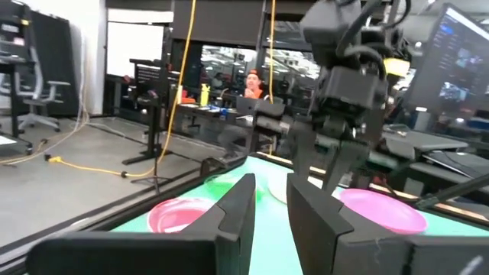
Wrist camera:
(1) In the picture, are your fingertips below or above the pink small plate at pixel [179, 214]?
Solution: Above.
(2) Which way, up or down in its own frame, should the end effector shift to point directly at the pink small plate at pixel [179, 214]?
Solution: Down.
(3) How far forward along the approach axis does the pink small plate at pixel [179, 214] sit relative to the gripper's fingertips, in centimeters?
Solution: Roughly 28.9 centimeters.
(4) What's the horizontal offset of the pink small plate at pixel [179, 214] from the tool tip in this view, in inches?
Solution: Left: 5.4 inches.
